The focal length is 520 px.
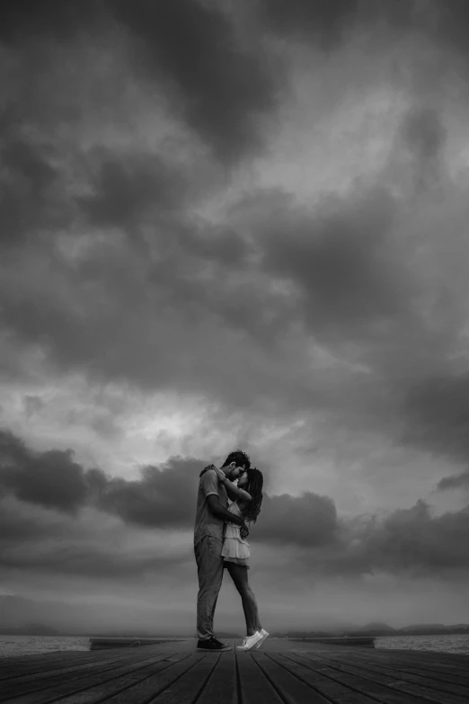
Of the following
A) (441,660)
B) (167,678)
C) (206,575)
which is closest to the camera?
(167,678)

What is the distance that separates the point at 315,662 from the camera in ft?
15.4

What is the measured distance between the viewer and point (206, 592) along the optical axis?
6777mm

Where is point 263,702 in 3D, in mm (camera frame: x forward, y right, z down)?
(2430, 137, 1647)

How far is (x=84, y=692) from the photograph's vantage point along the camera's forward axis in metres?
2.61

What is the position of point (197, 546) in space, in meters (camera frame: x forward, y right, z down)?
(7.13, -0.51, 2.68)

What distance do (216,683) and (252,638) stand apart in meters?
4.06

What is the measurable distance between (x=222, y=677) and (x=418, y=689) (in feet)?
4.10

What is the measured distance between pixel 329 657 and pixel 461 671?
6.59ft

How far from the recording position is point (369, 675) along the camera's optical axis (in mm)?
3502

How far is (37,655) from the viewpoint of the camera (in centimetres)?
509

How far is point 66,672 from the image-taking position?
351 centimetres

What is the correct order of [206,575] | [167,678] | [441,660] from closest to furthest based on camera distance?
[167,678] < [441,660] < [206,575]

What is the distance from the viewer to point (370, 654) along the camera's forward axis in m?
5.76

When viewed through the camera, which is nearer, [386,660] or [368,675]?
[368,675]

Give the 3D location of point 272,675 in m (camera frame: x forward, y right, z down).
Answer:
(3.53, 0.26, 2.21)

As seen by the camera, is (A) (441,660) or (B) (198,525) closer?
(A) (441,660)

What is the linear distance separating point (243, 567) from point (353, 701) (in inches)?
194

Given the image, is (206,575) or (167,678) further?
(206,575)

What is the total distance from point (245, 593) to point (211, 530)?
98 centimetres

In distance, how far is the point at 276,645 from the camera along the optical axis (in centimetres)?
867

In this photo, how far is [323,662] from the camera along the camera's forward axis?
4.72 m

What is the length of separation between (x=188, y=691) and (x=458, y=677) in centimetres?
181
